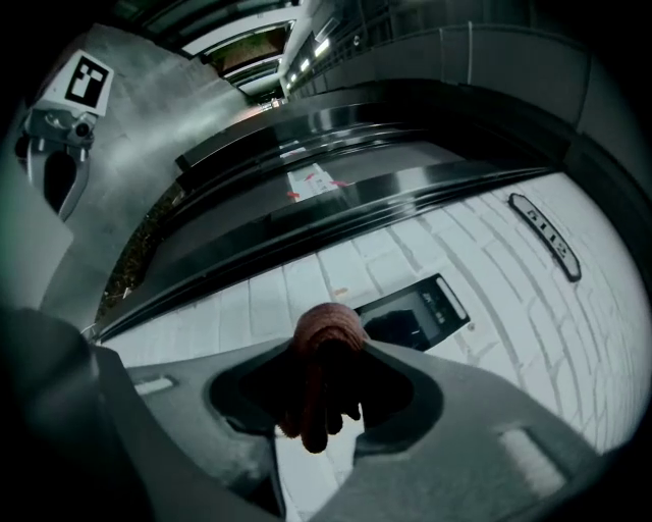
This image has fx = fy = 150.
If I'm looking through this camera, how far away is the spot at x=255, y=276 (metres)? Roughly 0.25 m
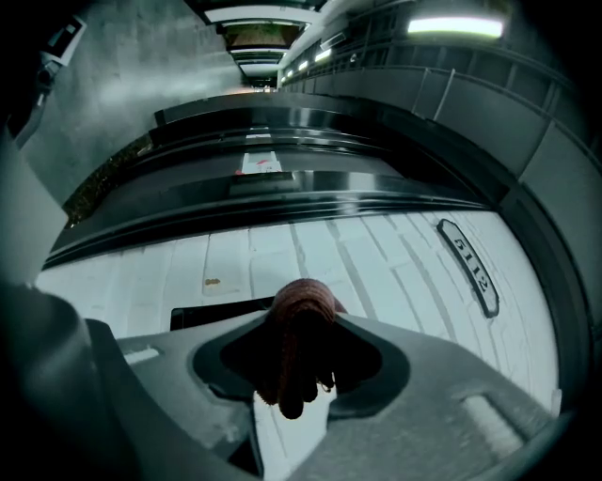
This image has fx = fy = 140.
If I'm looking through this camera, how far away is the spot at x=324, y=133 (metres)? Roughly 1.03 m
